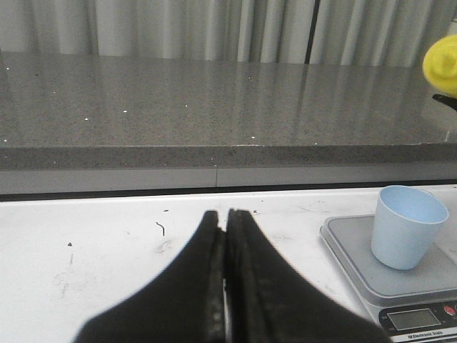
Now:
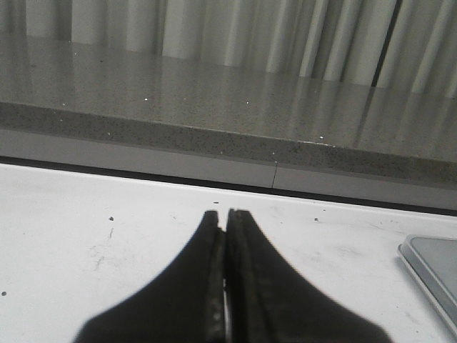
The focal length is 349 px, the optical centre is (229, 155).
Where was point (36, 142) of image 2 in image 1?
out of view
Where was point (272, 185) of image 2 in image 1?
[215, 184]
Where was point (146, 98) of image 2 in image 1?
[86, 118]
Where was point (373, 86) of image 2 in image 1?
[306, 64]
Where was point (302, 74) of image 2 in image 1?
[240, 59]
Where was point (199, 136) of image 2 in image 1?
[141, 153]
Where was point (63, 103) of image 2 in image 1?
[5, 139]
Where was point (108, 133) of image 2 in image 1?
[54, 162]
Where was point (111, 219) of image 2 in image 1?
[70, 244]
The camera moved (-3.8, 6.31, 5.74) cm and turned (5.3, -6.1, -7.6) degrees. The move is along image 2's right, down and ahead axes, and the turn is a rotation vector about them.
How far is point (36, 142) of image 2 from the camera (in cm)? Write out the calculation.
Match in image 1: out of view, so can't triangulate
Depth ≈ 52.0 cm
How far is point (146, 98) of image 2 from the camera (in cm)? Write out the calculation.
Match in image 1: (86, 118)
Lens distortion: small
Corrected for the turn = (86, 118) rotated by (-5.3, 6.1, 7.6) degrees = (132, 136)
Shift in y = 136 - 98 = 38 px
Pixels from centre = 136 - 155 = -19 px
Depth = (focal length × move down - pixels from centre × move ahead) / shift = (349 × 6.31 - (-19) × 5.74) / 38 = (2202.19 - (-109.06)) / 38 = 2311.25 / 38 = 60.8 cm
